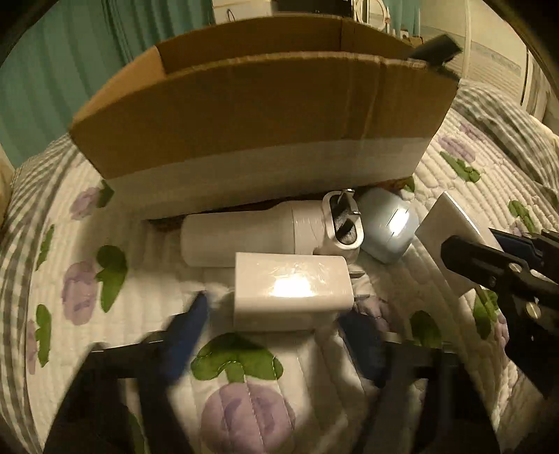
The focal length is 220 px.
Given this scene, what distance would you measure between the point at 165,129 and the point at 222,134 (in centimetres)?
2.4

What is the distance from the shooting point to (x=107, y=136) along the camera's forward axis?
0.208 ft

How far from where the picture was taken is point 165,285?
4.41 inches

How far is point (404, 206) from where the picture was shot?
11.6 cm

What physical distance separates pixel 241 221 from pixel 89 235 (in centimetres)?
12.6

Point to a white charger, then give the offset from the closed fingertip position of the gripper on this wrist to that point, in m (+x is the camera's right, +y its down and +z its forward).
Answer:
[291, 290], offset (0.008, -0.015, -0.050)

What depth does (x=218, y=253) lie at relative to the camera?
10.8cm

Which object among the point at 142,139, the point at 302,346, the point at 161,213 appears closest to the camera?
the point at 142,139

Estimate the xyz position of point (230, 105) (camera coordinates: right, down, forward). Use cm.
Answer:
(-1.5, -4.8, 6.6)

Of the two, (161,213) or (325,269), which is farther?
(161,213)

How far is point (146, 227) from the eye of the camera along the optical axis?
0.131m

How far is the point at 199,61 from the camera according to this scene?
0.154 m

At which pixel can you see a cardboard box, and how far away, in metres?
(265, 115), 0.073 metres

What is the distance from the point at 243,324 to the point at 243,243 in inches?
1.60

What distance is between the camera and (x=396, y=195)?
13.8 cm

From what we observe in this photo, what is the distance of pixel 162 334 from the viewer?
0.074m

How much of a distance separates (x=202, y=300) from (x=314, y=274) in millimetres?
52

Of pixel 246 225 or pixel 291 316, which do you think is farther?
pixel 246 225

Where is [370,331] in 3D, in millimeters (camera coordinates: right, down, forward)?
(38, 36, 71)
